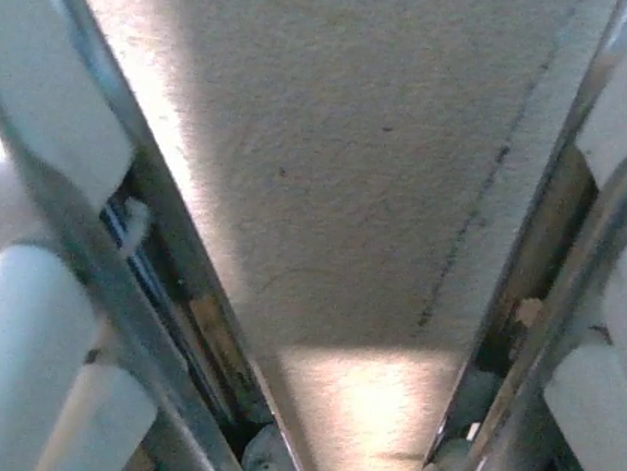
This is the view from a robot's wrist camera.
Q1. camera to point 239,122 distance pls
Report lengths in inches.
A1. The distance between the lens and point 239,122 is 2.6 inches.

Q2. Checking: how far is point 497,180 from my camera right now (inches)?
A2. Point 497,180 lies at roughly 2.7 inches from the camera.

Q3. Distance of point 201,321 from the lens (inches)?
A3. Looking through the camera, point 201,321 is about 2.8 inches away.

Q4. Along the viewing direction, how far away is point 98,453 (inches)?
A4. Point 98,453 is at a depth of 2.0 inches.

